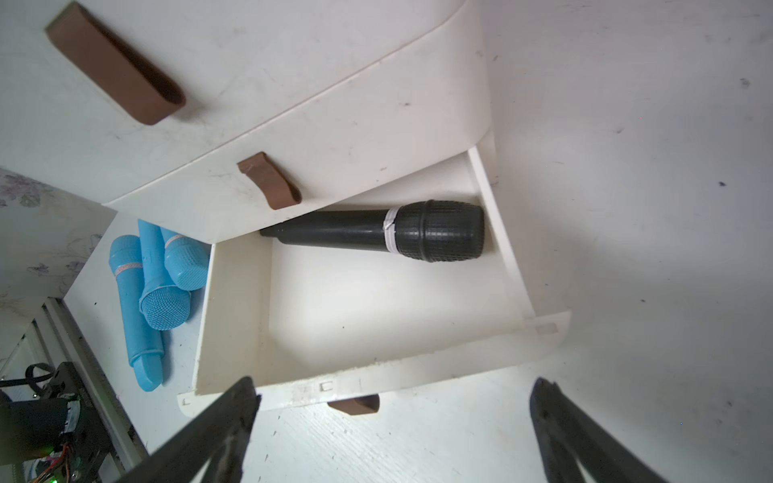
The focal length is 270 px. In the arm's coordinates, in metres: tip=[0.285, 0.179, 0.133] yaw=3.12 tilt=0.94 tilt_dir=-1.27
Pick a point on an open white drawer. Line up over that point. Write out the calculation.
Open white drawer: pixel (233, 317)
Spot straight below the gripper: (430, 386)
Error right in the image ≈ -0.185 m
Error up in the image ≈ 0.045 m
Image right, in the arm's axes = (cos(yaw), sin(yaw)) = (cos(3.12), sin(3.12)) = (-1.000, 0.022)
Image up, in the arm's axes = (-sin(yaw), cos(yaw)) = (-0.022, -1.000)
Move = error right × image right + error up × image up = -0.185 × (-1.000, 0.022) + 0.045 × (-0.022, -1.000) = (0.184, -0.049) m
Target = tip + move = (0.285, 0.179) + (0.184, -0.049) = (0.469, 0.130) m
Distance to move = √(0.184² + (-0.049)²) = 0.190 m
Lined up before the move (within 0.02 m)? 0.190 ≥ 0.02, so no
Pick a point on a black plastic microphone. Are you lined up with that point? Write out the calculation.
Black plastic microphone: pixel (377, 234)
Spot straight below the gripper: (430, 386)
Error right in the image ≈ -0.046 m
Error up in the image ≈ 0.100 m
Image right, in the arm's axes = (cos(yaw), sin(yaw)) = (cos(3.12), sin(3.12)) = (-1.000, 0.022)
Image up, in the arm's axes = (-sin(yaw), cos(yaw)) = (-0.022, -1.000)
Move = error right × image right + error up × image up = -0.046 × (-1.000, 0.022) + 0.100 × (-0.022, -1.000) = (0.044, -0.101) m
Target = tip + move = (0.285, 0.179) + (0.044, -0.101) = (0.329, 0.078) m
Distance to move = √(0.044² + (-0.101)²) = 0.110 m
Lined up (within 0.02 m)? 0.110 ≥ 0.02, so no
